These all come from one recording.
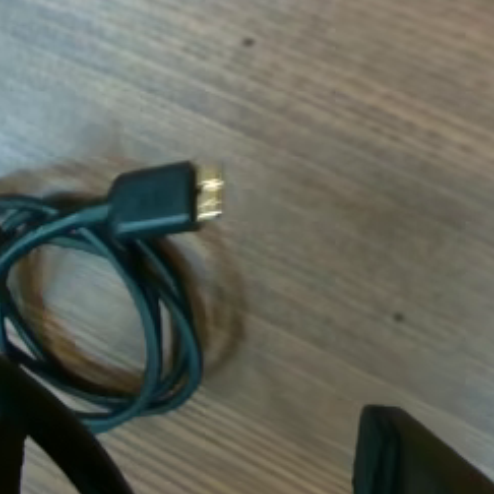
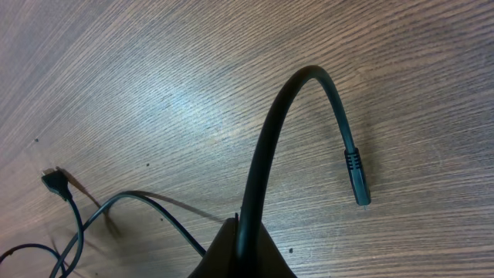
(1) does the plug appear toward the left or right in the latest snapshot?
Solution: Left
